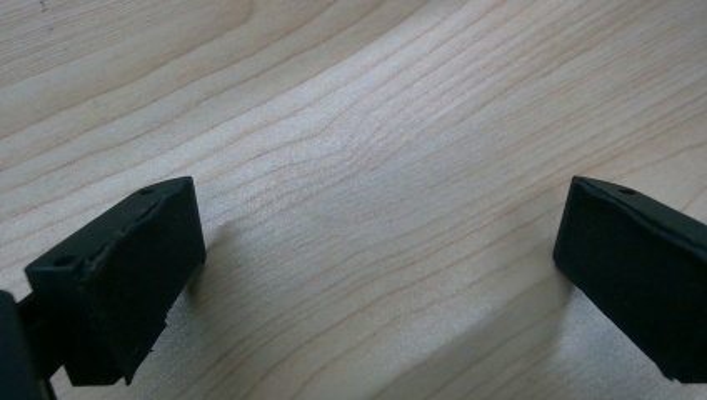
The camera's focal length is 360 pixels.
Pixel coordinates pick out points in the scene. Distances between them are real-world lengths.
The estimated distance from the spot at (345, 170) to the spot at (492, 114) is 5.0 cm.
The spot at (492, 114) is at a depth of 11.3 cm.
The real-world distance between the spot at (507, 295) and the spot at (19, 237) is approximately 12.9 cm.
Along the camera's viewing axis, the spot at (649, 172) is 10.6 cm out.
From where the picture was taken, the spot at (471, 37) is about 12.5 cm away.
